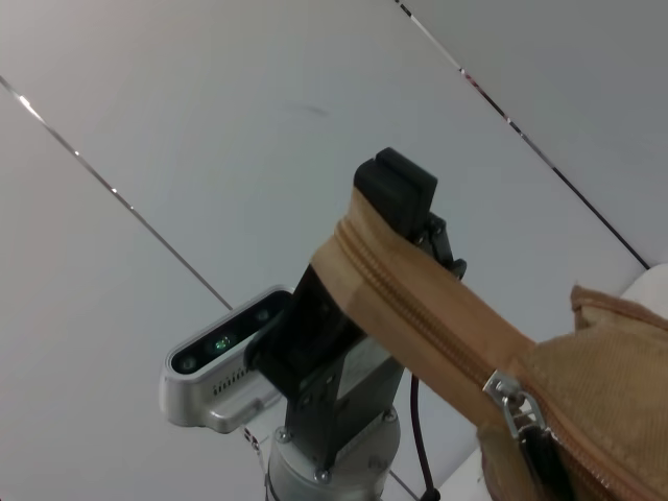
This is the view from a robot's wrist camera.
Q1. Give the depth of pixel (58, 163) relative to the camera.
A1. Looks like 0.740m.

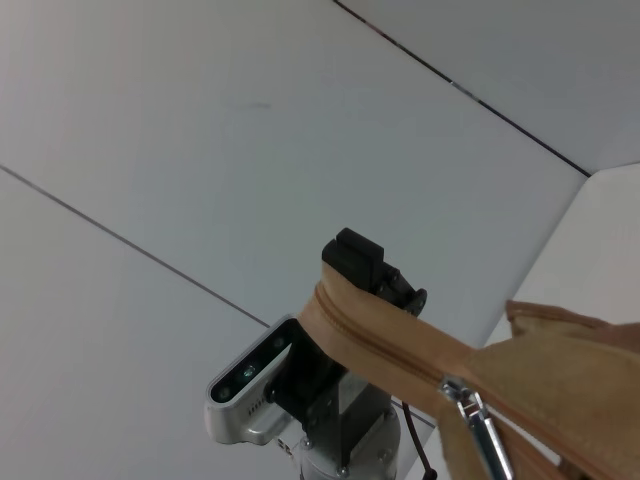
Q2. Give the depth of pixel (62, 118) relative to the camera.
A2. Looks like 0.774m.

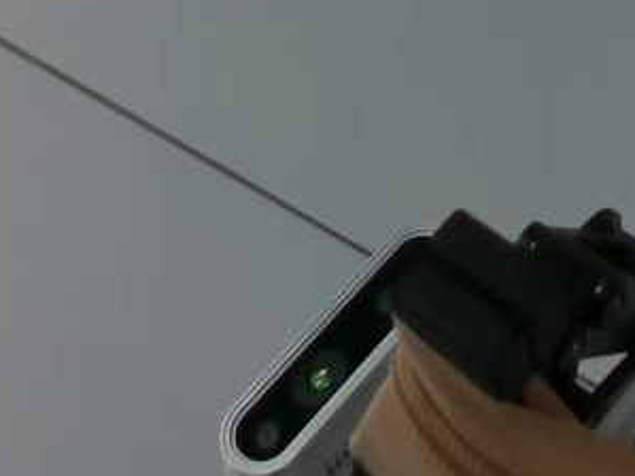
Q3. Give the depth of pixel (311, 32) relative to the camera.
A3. Looks like 0.784m.

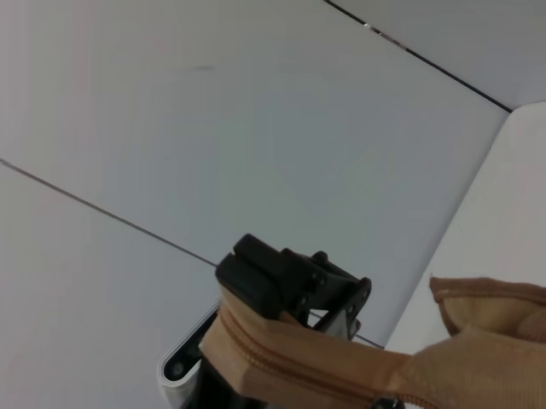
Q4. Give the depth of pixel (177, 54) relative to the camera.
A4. Looks like 0.729m.

